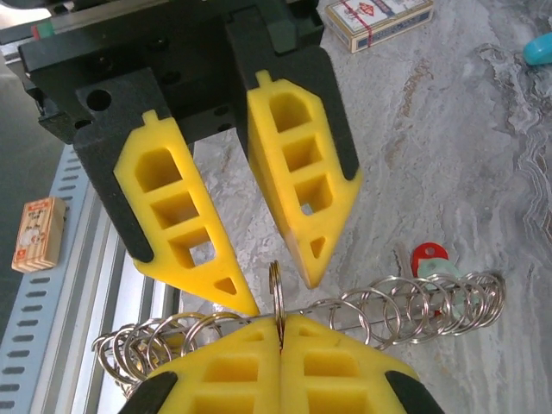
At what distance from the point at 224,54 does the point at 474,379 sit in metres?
0.22

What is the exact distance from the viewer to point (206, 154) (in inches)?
11.87

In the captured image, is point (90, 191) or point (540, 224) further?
point (90, 191)

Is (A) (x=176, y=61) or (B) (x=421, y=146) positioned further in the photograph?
(B) (x=421, y=146)

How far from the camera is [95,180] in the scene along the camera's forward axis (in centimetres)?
8.7

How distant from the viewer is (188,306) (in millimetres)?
241

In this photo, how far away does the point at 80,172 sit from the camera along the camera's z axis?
318 mm

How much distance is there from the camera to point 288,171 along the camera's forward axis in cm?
9.7

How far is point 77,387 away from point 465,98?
0.37 m

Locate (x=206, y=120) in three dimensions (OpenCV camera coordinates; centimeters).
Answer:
(-2.8, -3.5, 13.4)

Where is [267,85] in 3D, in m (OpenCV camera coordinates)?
(-0.003, -0.034, 0.093)

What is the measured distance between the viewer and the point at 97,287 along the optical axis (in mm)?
261

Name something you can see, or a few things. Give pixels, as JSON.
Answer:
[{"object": "keyring", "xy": [332, 308]}]

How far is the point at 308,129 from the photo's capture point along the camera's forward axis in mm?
97

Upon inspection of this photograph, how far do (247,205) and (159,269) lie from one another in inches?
7.07

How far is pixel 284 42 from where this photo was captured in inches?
3.71

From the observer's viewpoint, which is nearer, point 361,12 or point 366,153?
point 366,153

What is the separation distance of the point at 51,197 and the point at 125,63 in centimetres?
25.0
